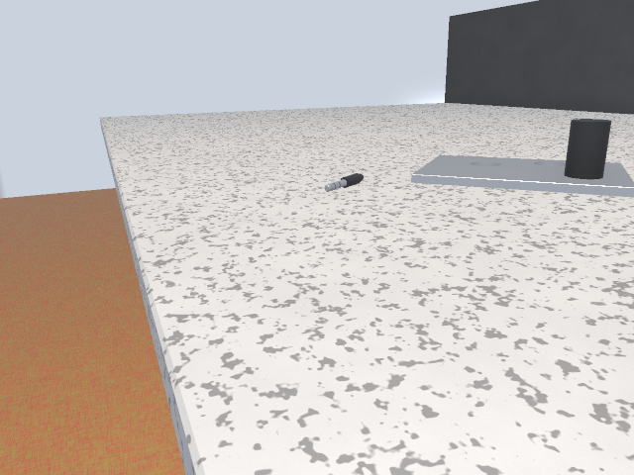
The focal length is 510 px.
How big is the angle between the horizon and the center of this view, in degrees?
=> 17 degrees
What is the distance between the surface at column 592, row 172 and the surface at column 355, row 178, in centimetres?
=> 20.9 centimeters
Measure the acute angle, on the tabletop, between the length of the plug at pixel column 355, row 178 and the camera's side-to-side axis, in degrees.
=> 56 degrees
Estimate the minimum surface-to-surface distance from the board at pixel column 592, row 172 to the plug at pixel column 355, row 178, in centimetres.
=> 4.6 centimeters
